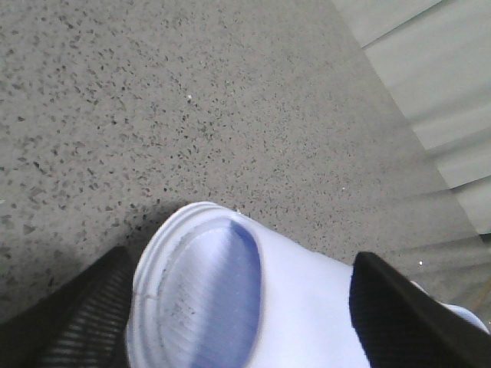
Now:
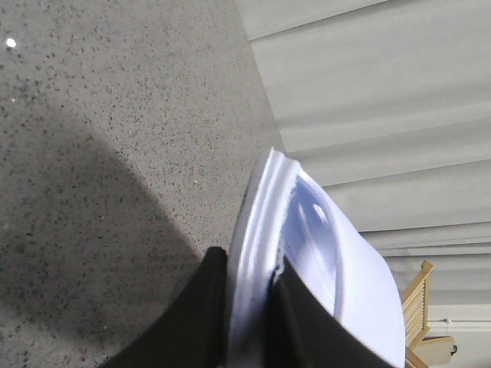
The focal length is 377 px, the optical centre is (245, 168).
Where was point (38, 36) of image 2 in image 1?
[204, 88]
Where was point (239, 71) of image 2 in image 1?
[359, 78]
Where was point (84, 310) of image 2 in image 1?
hidden
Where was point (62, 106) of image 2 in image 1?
[229, 138]
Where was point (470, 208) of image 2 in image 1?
out of view
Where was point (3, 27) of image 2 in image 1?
[182, 87]
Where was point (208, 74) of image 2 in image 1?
[331, 88]
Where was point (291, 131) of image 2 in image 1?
[426, 125]
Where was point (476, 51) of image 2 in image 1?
out of view
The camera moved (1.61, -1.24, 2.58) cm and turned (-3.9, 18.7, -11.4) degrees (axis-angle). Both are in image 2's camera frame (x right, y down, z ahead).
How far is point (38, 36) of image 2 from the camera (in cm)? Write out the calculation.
In image 1: (204, 88)
Lens distortion: small
Corrected for the turn = (204, 88) rotated by (3.9, -18.7, 11.4) degrees = (91, 32)
Disparity in x = 91 − 38 = 53 px
Pixels from centre = 91 − 245 = -154 px
Depth = (focal length × move right − pixels from centre × move ahead) ÷ disparity = (377 × 1.61 − (-154) × 2.58) ÷ 53 = (606.97 − (-397.32)) ÷ 53 = 1004.29 ÷ 53 = 18.9 cm
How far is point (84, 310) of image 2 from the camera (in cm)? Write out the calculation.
In image 1: hidden, so can't triangulate
Depth ≈ 20.8 cm
